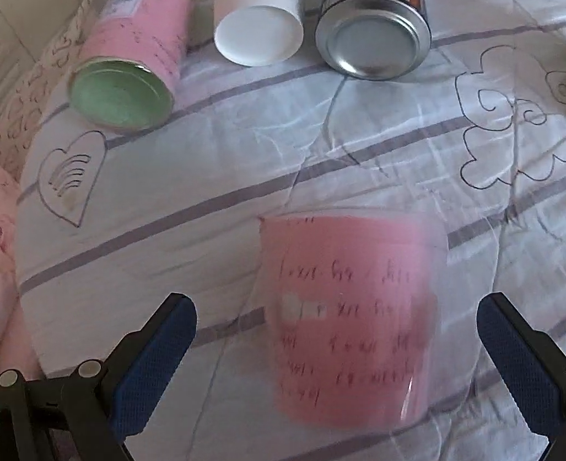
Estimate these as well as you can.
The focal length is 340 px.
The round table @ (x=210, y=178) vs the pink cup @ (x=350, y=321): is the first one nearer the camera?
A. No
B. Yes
A. No
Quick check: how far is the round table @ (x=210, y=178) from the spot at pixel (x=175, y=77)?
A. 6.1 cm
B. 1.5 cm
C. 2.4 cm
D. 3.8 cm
A. 6.1 cm
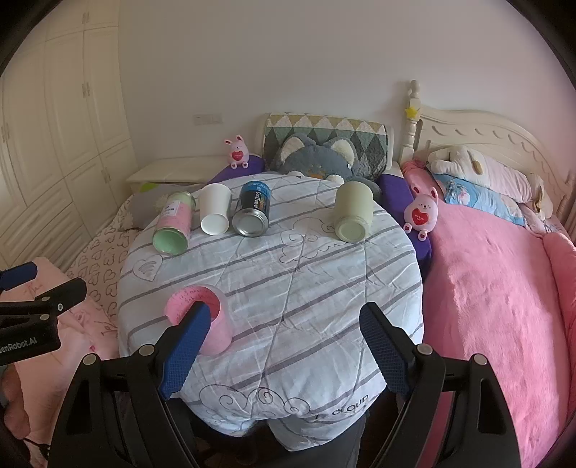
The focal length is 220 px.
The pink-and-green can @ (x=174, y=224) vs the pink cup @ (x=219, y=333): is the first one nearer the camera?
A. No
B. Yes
A. No
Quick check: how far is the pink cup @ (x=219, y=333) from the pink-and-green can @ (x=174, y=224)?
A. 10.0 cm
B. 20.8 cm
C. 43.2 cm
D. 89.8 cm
B. 20.8 cm
